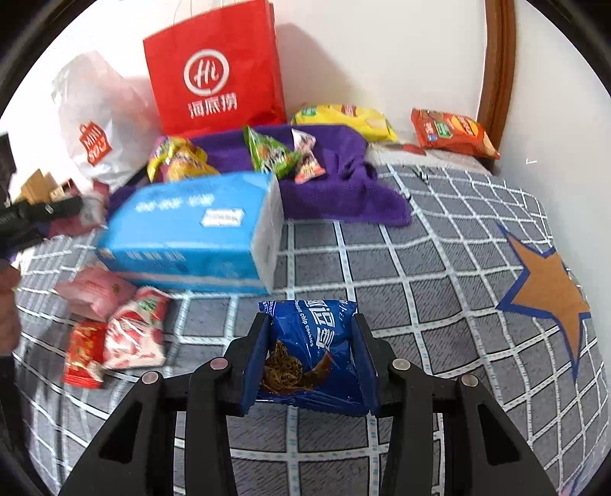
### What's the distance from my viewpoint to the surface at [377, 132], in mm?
Around 344 millimetres.

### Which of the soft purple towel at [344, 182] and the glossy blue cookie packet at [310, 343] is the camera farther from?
I think the soft purple towel.

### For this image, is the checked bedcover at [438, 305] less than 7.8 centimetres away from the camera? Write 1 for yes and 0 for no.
0

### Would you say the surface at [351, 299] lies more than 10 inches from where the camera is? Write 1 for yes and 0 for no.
0

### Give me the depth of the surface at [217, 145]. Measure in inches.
Roughly 13.9 inches.

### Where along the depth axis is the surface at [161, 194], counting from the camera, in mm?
Close to 166 millimetres.

